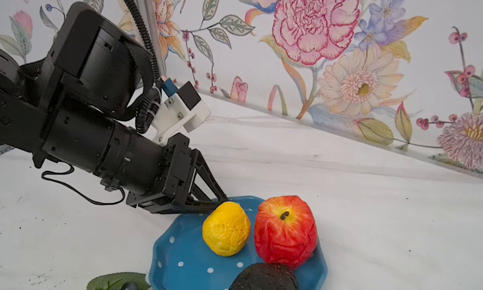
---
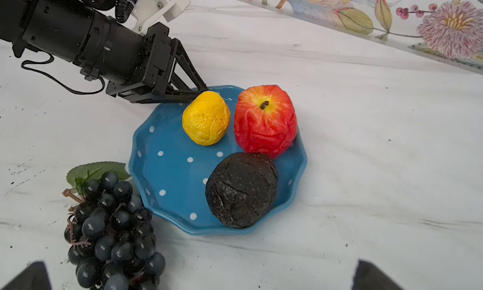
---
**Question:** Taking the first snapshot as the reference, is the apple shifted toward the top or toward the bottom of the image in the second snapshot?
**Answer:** toward the top

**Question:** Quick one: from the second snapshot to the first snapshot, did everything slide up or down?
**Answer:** down

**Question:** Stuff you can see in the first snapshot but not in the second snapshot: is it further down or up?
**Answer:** up

